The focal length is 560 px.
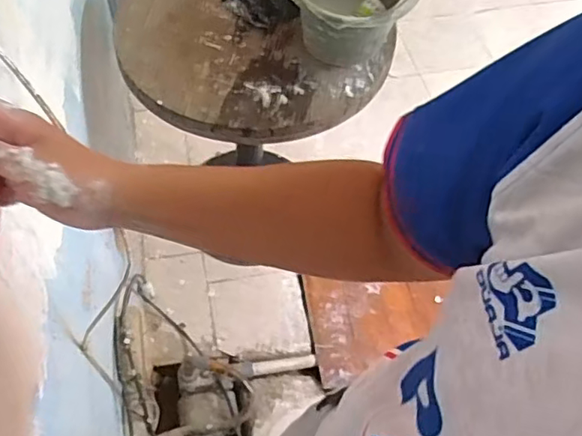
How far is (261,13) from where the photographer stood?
45.28 inches

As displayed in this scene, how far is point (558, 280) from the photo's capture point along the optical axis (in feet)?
0.75

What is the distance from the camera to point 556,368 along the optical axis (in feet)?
0.75

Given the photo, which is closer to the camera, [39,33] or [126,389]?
[39,33]

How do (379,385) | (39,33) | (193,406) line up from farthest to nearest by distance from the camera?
(193,406), (39,33), (379,385)

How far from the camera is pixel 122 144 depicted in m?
1.89

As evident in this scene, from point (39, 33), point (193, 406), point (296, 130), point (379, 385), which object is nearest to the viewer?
point (379, 385)

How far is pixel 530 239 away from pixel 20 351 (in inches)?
21.25

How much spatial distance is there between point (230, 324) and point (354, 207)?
118.7 centimetres

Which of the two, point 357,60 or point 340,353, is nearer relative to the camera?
point 357,60

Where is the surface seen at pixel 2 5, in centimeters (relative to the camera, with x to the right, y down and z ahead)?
(-35.8, -26.4, 63.8)

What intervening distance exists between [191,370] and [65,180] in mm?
1109

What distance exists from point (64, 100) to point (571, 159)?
2.982 ft

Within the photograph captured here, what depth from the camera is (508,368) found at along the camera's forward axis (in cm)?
25.1

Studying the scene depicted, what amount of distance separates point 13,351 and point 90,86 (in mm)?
1344

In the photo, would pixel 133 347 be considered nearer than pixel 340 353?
Yes

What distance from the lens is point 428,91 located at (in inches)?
84.62

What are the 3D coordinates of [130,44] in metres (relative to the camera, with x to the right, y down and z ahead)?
(-0.327, -0.353, 1.080)

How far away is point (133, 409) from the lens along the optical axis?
1065 millimetres

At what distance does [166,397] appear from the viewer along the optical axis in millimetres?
1510

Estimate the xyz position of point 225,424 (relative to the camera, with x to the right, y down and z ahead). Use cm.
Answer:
(-17.1, 51.9, 145.2)

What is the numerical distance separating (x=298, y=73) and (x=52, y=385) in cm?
70.9

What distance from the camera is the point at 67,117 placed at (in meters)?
0.97
